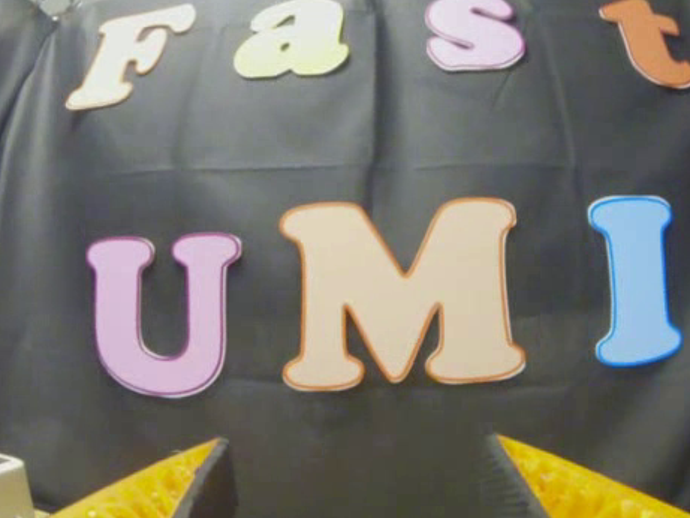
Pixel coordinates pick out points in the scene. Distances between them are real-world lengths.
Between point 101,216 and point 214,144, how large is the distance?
258 millimetres

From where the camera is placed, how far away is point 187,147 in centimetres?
81.2

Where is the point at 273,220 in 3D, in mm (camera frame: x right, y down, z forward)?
(-109, -66, 734)

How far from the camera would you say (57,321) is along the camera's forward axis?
0.765 meters

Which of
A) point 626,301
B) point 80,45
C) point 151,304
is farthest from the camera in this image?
point 80,45

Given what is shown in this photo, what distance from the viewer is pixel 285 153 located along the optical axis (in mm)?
772

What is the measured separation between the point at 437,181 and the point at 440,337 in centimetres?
26.5

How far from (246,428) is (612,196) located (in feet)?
2.270

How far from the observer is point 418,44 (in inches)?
32.54

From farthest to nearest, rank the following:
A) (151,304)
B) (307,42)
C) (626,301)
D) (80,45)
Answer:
(80,45), (307,42), (151,304), (626,301)

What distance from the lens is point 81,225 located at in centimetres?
81.3

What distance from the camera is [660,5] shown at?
0.804m

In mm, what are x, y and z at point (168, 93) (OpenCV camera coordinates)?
(-350, -370, 870)

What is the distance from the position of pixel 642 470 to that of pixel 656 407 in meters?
0.121

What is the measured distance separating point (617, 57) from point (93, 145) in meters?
1.051

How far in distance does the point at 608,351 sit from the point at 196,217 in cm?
67.7

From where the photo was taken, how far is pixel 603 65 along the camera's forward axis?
76.5cm

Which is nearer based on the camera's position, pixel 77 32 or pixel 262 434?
pixel 262 434

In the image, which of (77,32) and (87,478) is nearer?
(87,478)

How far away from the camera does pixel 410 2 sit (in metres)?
0.875

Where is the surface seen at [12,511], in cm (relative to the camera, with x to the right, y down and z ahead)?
(-48.1, 41.7, 48.7)

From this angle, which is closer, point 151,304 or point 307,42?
point 151,304

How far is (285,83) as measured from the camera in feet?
2.729
